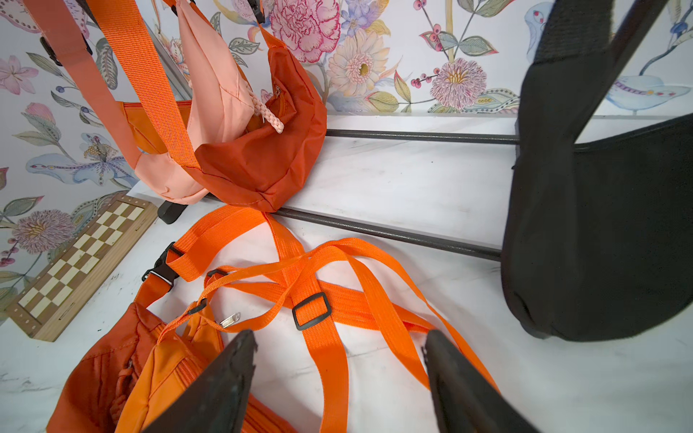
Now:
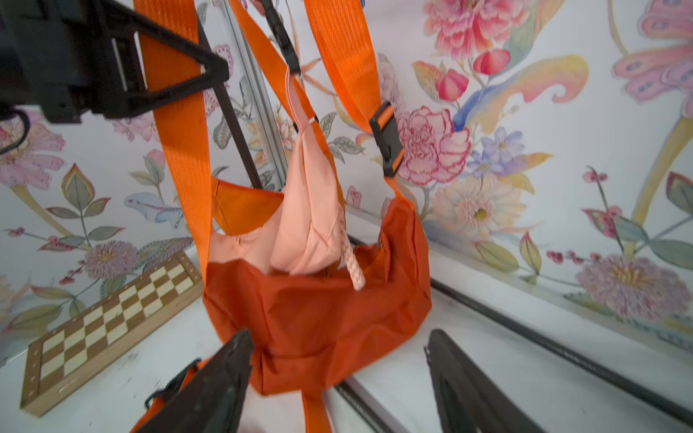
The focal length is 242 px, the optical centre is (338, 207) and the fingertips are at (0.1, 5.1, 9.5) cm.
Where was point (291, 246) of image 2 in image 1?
[214, 113]
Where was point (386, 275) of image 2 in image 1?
[293, 107]
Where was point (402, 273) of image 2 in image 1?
[301, 101]
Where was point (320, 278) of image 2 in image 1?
[257, 129]
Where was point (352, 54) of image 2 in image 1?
out of view
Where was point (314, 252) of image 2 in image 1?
[232, 109]
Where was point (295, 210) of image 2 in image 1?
[204, 82]
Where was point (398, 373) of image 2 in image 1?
[320, 192]
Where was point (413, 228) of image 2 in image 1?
[294, 64]
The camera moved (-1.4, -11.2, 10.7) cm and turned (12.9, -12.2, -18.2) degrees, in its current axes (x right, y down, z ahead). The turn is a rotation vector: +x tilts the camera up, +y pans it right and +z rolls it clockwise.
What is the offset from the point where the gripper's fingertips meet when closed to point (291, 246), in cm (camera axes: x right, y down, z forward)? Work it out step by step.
Match in image 1: (214, 113)
Lens distortion: small, but non-square pixels can throw off triangulation
Depth by eye ≈ 25.1 cm
Right of the camera ≈ -4.8 cm
Down from the camera ≈ 3.7 cm
Offset = (right, down, depth) - fingertips = (-4.8, 3.7, 25.1) - (0.1, 5.1, 9.5) = (-4.9, -1.4, 15.6) cm
Between the fingers? no
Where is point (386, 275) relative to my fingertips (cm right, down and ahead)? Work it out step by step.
Match in image 1: (293, 107)
Lens distortion: small, but non-square pixels can throw off triangulation
Depth by eye ≈ 26.6 cm
Right of the camera ≈ 5.2 cm
Down from the camera ≈ 6.9 cm
Offset = (right, down, depth) - fingertips = (5.2, 6.9, 26.6) - (0.1, 5.1, 9.5) = (5.1, 1.8, 17.1) cm
Between the fingers? no
